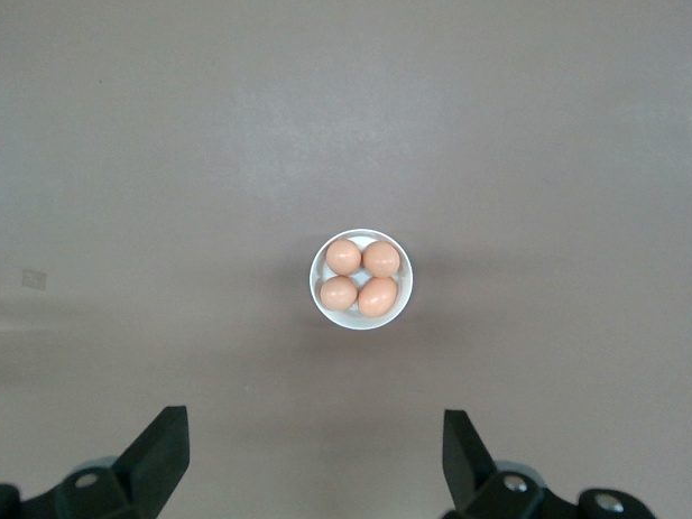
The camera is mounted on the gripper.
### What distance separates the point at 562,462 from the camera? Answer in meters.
0.589

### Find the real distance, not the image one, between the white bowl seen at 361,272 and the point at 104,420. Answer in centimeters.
40.1

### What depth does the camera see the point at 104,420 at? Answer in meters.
0.579

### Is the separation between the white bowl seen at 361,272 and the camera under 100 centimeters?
Yes.

